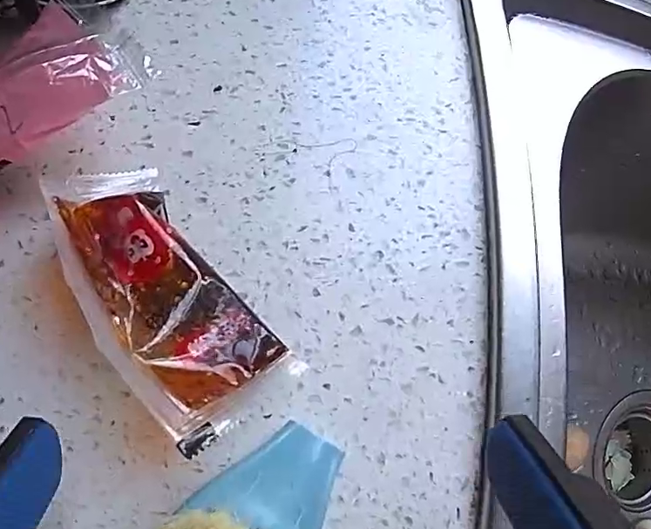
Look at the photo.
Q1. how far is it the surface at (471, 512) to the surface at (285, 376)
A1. 6.5 cm

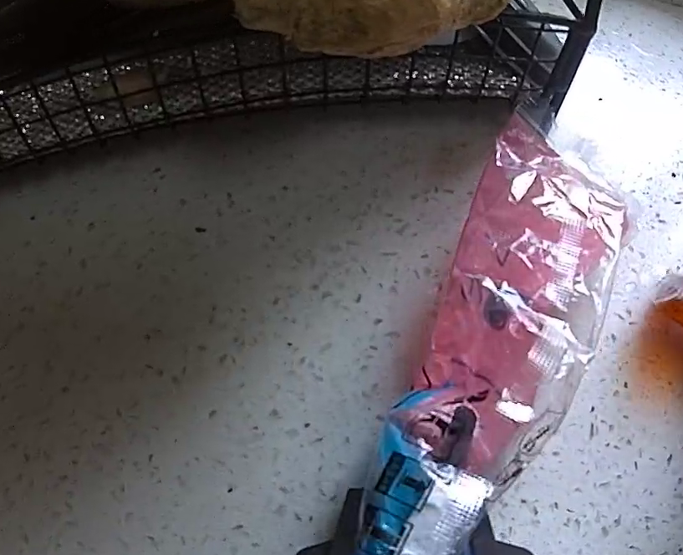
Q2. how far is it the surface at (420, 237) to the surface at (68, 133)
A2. 11.9 cm

